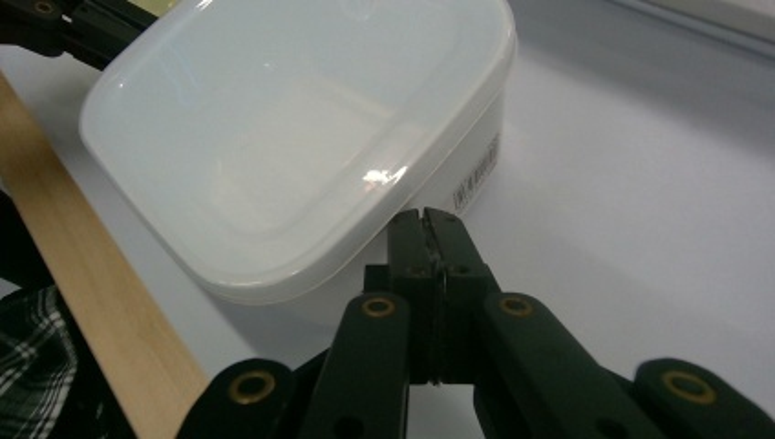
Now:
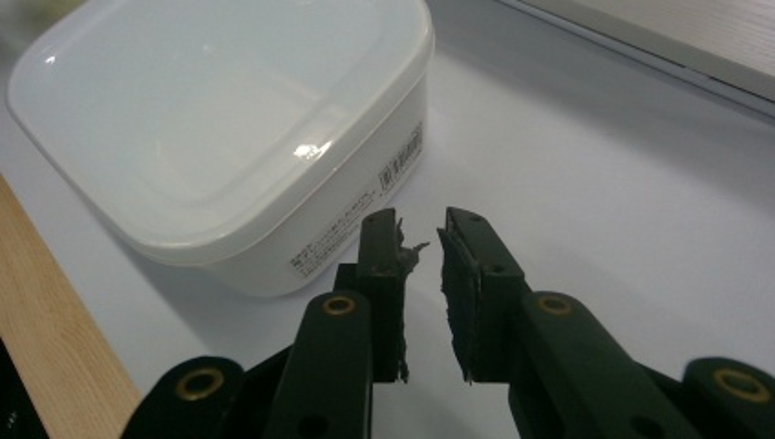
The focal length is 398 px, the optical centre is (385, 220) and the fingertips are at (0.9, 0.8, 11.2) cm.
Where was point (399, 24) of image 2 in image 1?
[482, 29]
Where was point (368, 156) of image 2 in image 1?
[444, 176]
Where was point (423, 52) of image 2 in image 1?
[505, 57]
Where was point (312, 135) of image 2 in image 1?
[385, 156]
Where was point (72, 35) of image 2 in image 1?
[140, 59]
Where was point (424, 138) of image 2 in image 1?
[500, 148]
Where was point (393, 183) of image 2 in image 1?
[467, 201]
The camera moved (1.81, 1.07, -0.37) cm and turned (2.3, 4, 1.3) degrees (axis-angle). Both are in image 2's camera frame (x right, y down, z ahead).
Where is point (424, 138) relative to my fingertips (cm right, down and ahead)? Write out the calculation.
Same point in image 1: (500, 148)
Lens distortion: small
With the camera's turn undone = (500, 148) rotated by (-2.3, -4, -1.3) degrees = (468, 163)
Parallax in x = 468 − 424 = 44 px
Pixels from centre = 468 − 385 = 83 px
Depth = (focal length × move right − pixels from centre × move ahead) ÷ parallax = (398 × 1.81 − 83 × (-0.37)) ÷ 44 = (720.38 − (-30.71)) ÷ 44 = 751.09 ÷ 44 = 17.1 cm
Right of the camera = (x − centre x) × depth ÷ focal length = (424 − 385) × 17.1 ÷ 398 = 1.7 cm
Down from the camera = (y − centre y) × depth ÷ focal length = (138 − 220) × 17.1 ÷ 398 = -3.5 cm
Offset = (right, down, depth) − fingertips = (1.7, -3.5, 17.1) − (0.9, 0.8, 11.2) = (0.8, -4.3, 5.9) cm
Between the fingers? no
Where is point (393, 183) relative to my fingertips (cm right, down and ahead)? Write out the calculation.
Same point in image 1: (467, 201)
Lens distortion: small
With the camera's turn undone = (467, 201) rotated by (-2.3, -4, -1.3) degrees = (438, 216)
Parallax in x = 438 − 393 = 45 px
Pixels from centre = 438 − 385 = 53 px
Depth = (focal length × move right − pixels from centre × move ahead) ÷ parallax = (398 × 1.81 − 53 × (-0.37)) ÷ 45 = (720.38 − (-19.61)) ÷ 45 = 739.99 ÷ 45 = 16.4 cm
Right of the camera = (x − centre x) × depth ÷ focal length = (393 − 385) × 16.4 ÷ 398 = 0.3 cm
Down from the camera = (y − centre y) × depth ÷ focal length = (183 − 220) × 16.4 ÷ 398 = -1.5 cm
Offset = (right, down, depth) − fingertips = (0.3, -1.5, 16.4) − (0.9, 0.8, 11.2) = (-0.6, -2.3, 5.2) cm
Between the fingers? no
